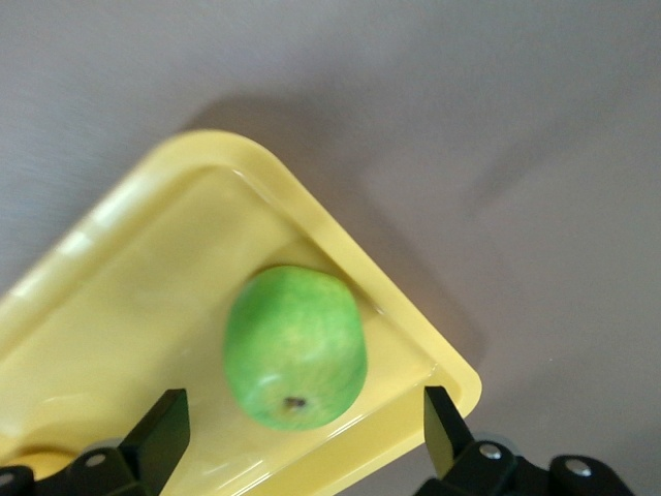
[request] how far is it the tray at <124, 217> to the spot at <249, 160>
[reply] roughly 0.065 m
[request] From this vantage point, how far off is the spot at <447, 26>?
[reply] roughly 0.183 m
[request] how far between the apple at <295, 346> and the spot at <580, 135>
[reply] roughly 0.192 m
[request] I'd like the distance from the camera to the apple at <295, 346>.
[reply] roughly 0.187 m
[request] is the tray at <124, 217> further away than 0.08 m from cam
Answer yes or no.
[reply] yes
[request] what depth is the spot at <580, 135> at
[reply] roughly 0.219 m
